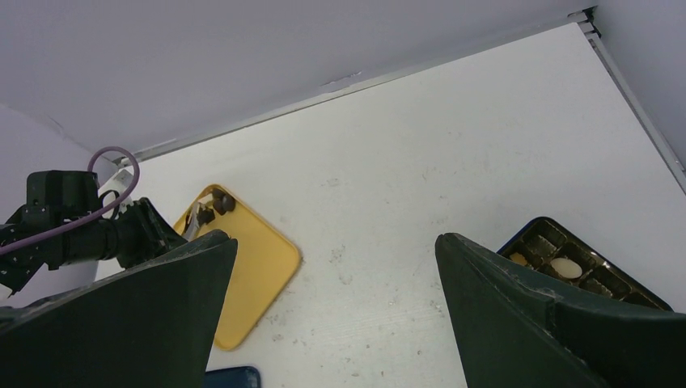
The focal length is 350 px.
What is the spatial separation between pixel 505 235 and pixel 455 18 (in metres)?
0.42

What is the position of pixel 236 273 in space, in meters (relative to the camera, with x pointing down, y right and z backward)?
(0.153, -0.199, -0.670)

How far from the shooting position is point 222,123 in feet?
2.82

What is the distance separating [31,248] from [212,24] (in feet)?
1.49

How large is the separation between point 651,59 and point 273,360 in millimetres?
771

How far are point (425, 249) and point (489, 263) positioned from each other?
481mm

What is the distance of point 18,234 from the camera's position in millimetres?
378

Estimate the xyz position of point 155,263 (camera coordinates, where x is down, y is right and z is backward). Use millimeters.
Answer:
(20, -54, -101)

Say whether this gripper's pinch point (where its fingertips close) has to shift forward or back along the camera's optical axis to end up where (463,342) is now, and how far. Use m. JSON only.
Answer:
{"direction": "back", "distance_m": 0.030}

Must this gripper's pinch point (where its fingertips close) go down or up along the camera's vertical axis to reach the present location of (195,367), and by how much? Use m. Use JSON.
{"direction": "down", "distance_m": 0.038}

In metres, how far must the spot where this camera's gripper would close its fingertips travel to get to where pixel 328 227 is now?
0.50

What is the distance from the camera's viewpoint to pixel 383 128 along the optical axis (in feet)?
2.29

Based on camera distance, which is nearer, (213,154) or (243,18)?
(243,18)

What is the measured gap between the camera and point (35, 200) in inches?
16.40

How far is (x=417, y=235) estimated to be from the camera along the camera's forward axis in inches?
23.04

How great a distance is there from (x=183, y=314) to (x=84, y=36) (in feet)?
2.42

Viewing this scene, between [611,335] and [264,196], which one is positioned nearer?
[611,335]

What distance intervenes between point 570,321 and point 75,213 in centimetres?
53.3

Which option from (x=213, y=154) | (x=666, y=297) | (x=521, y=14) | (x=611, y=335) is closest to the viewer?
(x=611, y=335)

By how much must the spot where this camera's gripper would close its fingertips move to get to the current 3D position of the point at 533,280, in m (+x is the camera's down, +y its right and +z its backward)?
(0.004, 0.053, 0.059)

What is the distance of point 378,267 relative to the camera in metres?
0.58

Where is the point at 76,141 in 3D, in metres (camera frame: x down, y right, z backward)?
(-0.132, -0.665, -0.873)

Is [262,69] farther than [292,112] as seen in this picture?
No

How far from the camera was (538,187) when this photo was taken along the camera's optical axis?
21.72 inches

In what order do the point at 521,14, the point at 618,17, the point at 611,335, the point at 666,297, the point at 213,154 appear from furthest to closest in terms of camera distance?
the point at 213,154, the point at 521,14, the point at 618,17, the point at 666,297, the point at 611,335

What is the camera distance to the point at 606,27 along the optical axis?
0.64 metres

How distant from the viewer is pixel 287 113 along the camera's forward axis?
80.8cm
